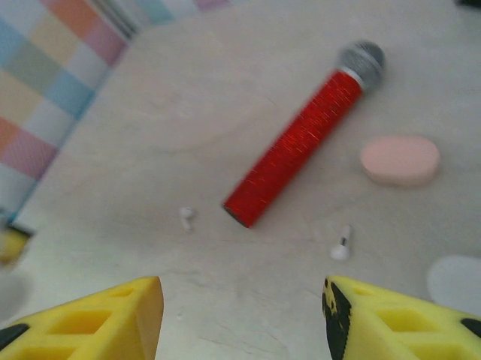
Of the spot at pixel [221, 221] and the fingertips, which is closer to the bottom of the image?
The fingertips.
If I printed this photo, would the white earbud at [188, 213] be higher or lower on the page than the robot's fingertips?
Higher.
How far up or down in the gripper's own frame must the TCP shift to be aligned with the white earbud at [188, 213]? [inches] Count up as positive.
-4.9
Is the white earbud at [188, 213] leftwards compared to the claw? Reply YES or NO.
YES.
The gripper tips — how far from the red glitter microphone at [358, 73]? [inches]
10.7
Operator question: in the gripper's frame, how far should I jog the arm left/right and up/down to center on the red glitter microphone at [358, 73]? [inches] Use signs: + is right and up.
[4.6, 1.6]
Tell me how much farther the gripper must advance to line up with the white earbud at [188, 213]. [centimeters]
24.1
